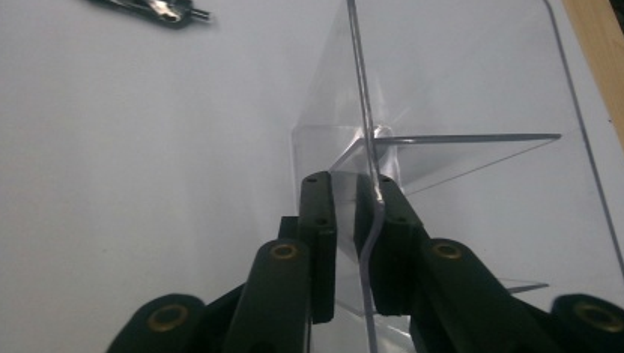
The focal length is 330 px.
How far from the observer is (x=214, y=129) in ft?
0.546

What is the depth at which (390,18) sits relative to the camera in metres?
0.217

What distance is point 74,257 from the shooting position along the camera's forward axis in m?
0.136

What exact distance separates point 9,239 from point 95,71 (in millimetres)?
82

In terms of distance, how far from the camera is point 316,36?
197 millimetres

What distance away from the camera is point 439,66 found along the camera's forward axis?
0.715 feet

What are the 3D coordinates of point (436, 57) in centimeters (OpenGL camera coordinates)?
(8.4, 8.0, -21.9)

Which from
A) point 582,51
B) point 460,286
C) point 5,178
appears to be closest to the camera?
point 460,286

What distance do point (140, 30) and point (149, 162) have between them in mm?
71

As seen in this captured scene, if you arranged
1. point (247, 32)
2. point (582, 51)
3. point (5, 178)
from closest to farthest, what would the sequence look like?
point (5, 178) < point (247, 32) < point (582, 51)

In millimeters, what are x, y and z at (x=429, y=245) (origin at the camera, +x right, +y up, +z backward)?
(26, -15, -72)

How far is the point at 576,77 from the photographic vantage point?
9.91 inches

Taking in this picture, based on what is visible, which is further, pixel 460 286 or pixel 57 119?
pixel 57 119

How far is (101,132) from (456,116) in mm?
202

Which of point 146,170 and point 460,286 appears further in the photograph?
point 146,170

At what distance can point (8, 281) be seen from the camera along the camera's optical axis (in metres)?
0.128

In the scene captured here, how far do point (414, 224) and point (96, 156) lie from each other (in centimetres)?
14.3

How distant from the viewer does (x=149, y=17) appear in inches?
6.63

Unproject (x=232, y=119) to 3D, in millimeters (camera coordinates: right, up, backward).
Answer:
(-42, 30, -170)

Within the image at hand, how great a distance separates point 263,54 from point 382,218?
141 mm

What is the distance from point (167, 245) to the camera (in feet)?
0.485

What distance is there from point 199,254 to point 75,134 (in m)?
0.078

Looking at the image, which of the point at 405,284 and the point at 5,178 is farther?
the point at 5,178
